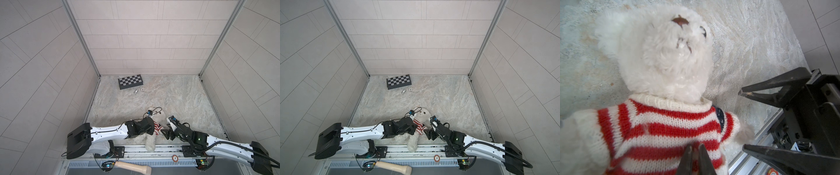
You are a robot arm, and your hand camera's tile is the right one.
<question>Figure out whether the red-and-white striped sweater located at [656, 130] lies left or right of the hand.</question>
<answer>left</answer>
